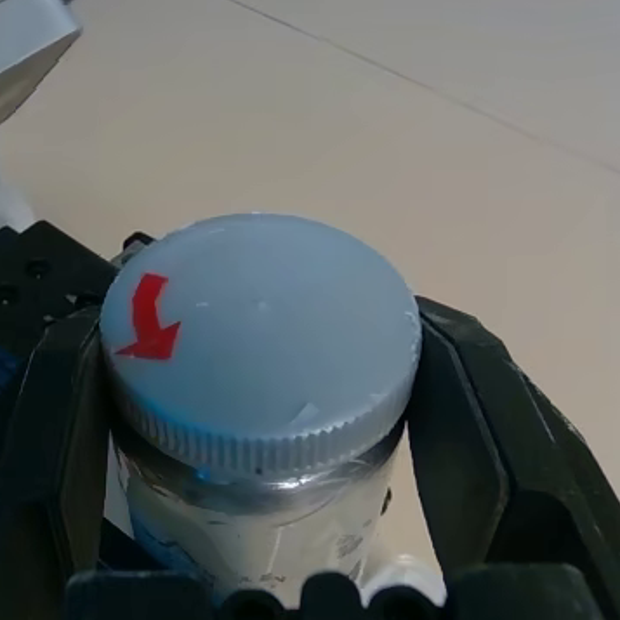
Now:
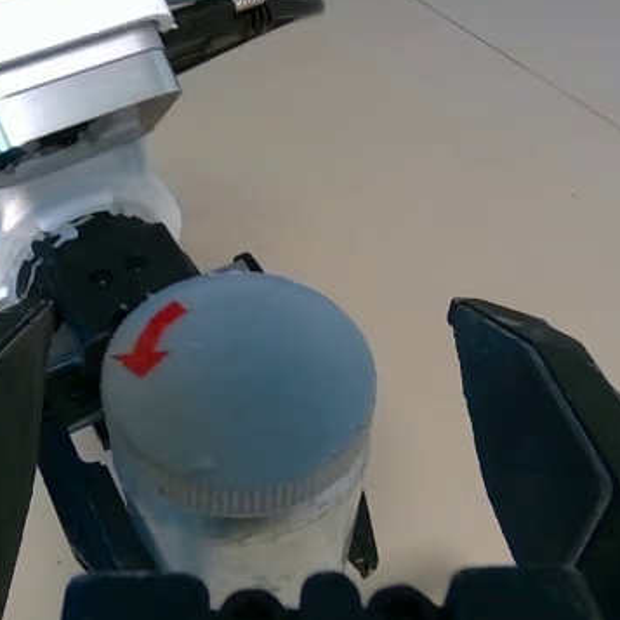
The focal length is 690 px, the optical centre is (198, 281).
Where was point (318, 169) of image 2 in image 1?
[140, 159]
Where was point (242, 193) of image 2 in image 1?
[66, 199]
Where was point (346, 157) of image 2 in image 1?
[165, 142]
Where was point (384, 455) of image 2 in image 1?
hidden
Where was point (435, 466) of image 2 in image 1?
hidden
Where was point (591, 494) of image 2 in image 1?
on the gripper
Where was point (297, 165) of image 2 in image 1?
[118, 159]
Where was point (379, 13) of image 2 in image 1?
out of view
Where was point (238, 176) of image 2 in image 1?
[58, 180]
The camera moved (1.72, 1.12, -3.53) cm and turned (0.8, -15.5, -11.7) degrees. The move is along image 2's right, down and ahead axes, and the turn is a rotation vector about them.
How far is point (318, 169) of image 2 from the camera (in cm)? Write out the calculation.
Match in image 1: (140, 159)
Lens distortion: small
With the camera's turn undone = (140, 159) rotated by (-0.8, 15.5, 11.7) degrees = (353, 177)
Parallax in x = 353 - 318 = 35 px
Pixels from centre = 353 - 198 = 155 px
Depth = (focal length * move right - pixels from centre * move ahead) / parallax = (690 * 1.72 - 155 * (-3.53)) / 35 = (1186.8 - (-547.15)) / 35 = 1733.95 / 35 = 49.5 cm
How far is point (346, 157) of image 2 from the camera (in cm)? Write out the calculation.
Match in image 1: (165, 142)
Lens distortion: small
With the camera's turn undone = (165, 142) rotated by (-0.8, 15.5, 11.7) degrees = (382, 164)
Parallax in x = 382 - 346 = 36 px
Pixels from centre = 382 - 198 = 184 px
Depth = (focal length * move right - pixels from centre * move ahead) / parallax = (690 * 1.72 - 184 * (-3.53)) / 36 = (1186.8 - (-649.52)) / 36 = 1836.32 / 36 = 51.0 cm
